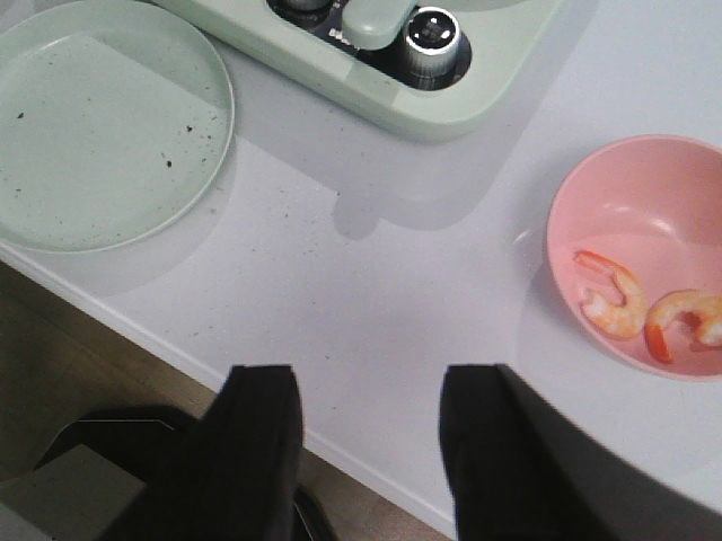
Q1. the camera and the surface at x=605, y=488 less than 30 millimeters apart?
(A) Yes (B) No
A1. B

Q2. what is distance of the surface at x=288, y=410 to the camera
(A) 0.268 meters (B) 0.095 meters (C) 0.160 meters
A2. B

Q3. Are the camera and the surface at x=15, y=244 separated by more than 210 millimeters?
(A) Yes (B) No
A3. A

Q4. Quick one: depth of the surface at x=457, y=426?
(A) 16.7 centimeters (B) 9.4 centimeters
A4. B

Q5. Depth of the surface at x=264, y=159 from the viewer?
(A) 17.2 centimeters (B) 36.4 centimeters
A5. B

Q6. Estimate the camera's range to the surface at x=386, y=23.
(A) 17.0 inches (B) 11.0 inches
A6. B

